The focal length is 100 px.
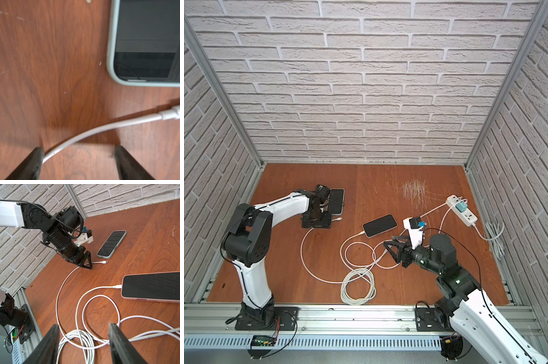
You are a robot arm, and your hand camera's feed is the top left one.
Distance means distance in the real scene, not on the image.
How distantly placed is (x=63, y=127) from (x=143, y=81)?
0.072m

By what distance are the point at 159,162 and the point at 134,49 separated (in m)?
0.106

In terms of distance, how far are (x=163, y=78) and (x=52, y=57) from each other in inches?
3.05

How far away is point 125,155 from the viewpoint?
0.080 metres

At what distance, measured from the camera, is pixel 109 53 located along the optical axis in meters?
0.070

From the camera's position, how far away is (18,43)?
0.218 feet

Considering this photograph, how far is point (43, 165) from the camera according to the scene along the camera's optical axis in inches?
3.94

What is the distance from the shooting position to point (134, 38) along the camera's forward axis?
0.065 metres

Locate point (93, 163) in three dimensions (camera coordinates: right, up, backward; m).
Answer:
(0.004, -0.070, -0.102)

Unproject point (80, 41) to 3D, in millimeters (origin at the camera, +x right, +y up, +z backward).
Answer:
(-7, 31, -69)

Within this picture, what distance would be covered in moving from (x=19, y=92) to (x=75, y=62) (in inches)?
2.01

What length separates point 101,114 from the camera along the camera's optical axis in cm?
8.6

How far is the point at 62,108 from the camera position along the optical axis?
3.25 inches

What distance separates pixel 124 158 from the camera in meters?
0.080

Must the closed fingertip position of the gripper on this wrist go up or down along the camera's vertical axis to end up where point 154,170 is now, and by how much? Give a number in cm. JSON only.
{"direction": "down", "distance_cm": 2.6}

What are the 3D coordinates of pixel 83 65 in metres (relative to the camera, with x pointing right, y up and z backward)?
(-0.005, 0.017, -0.074)

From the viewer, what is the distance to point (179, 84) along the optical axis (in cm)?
7.6

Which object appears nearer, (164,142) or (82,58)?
(82,58)

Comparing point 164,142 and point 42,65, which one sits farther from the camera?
point 164,142

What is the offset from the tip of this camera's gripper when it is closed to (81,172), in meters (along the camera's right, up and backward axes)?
(0.000, -0.030, -0.011)

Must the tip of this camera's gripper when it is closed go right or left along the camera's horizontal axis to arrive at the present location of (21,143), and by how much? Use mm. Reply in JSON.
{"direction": "left", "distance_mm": 58}

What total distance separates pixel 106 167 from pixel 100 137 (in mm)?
36

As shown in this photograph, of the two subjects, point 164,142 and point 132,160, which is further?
point 164,142

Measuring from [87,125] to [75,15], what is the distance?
0.256 ft

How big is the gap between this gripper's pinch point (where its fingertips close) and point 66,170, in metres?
0.034
